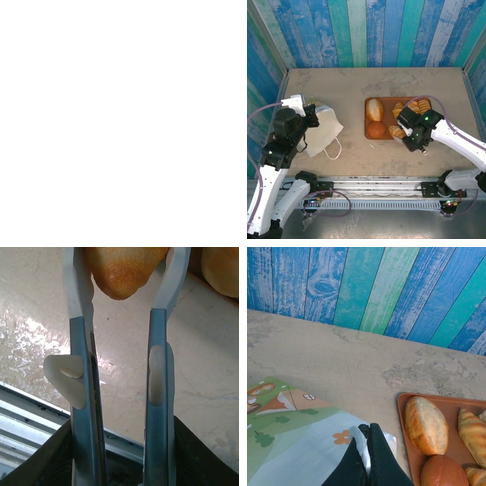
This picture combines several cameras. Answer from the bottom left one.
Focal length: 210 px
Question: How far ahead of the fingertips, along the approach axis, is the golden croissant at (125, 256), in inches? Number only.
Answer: 1.5

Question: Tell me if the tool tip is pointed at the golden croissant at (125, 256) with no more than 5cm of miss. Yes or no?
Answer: No

